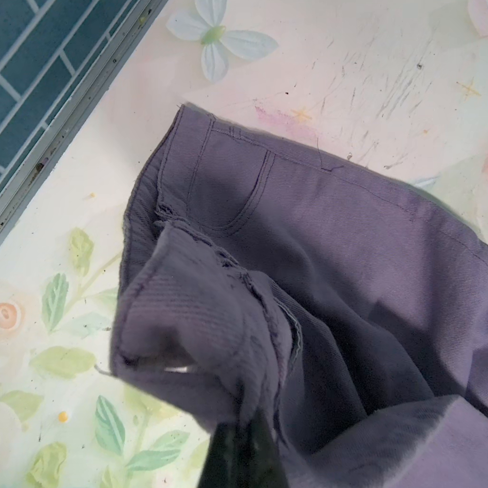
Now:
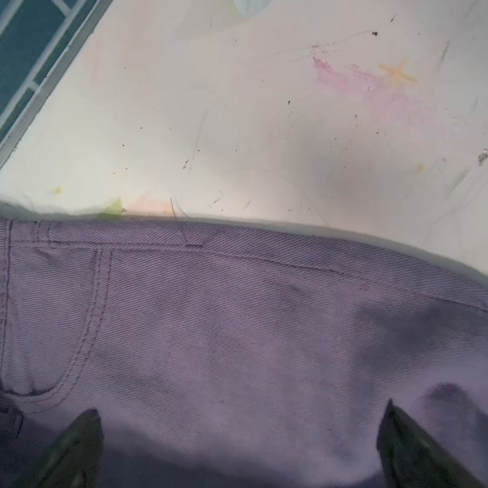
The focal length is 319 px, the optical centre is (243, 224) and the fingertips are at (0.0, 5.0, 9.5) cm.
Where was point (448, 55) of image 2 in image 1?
[325, 105]
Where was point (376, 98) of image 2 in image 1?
[292, 128]
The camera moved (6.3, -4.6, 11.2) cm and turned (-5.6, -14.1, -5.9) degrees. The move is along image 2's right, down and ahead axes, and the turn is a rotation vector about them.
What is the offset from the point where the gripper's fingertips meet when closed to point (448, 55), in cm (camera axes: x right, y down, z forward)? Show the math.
Match in image 1: (325, 105)
Lens distortion: small, but non-square pixels can throw off triangulation
Depth ≈ 18.5 cm
Right of the camera ≈ 11.9 cm
Down from the camera ≈ -9.2 cm
From the fingertips = (right, down, depth) − fingertips = (11.9, -9.2, 18.5) − (0.0, 5.0, 9.5) = (11.9, -14.2, 9.0) cm
Between the fingers? no
